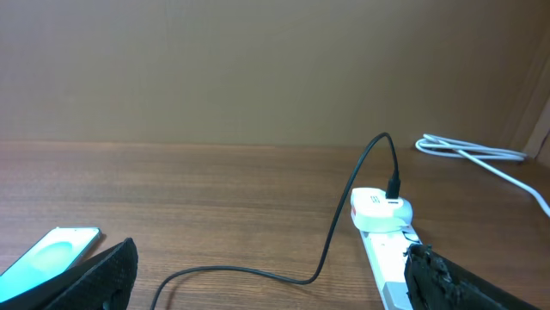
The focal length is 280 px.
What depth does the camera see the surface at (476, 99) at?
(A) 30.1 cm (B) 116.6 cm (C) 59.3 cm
(C)
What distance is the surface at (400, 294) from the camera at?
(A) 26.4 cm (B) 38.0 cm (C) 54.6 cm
(A)
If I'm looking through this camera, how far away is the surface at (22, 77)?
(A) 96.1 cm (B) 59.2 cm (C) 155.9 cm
(B)
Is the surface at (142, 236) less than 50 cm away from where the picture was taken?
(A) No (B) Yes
(B)
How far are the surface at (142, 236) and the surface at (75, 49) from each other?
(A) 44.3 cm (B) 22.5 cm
(A)
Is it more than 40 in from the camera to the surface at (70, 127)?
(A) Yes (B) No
(B)
